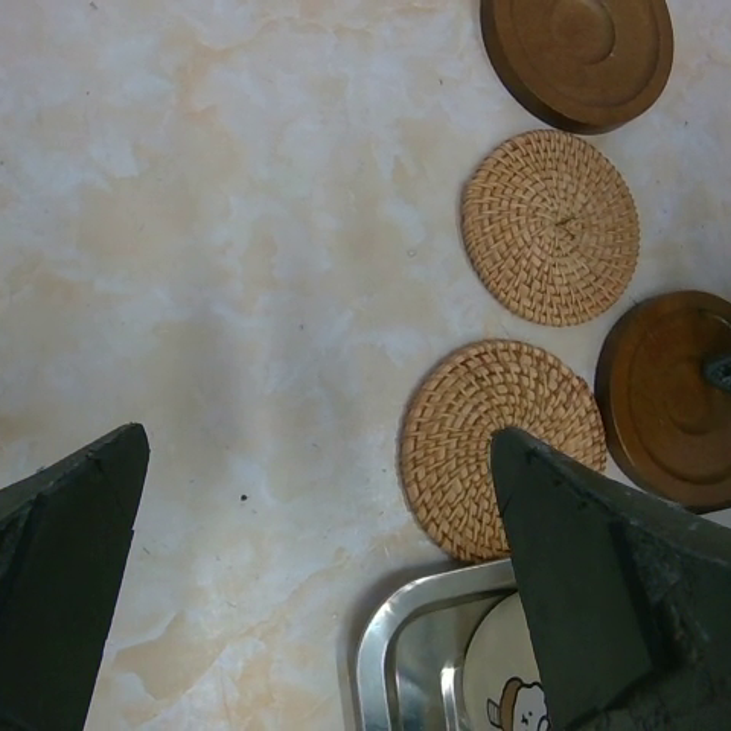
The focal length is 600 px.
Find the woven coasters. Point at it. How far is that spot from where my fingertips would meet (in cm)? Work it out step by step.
Where the fingertips would meet: at (319, 443), depth: about 14.9 cm
Woven coasters: at (552, 227), depth: about 28.9 cm
Forward = object depth - fingertip depth = 28.9 - 14.9 = 14.0 cm
Right of the fingertips: about 11.4 cm
Down from the fingertips: about -8.7 cm
Total distance = sqrt(forward^2 + right^2 + down^2) = sqrt(14.0^2 + 11.4^2 + (-8.7)^2) = 20.0 cm
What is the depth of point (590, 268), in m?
0.293
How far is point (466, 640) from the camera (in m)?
0.263
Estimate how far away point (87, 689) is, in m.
0.113
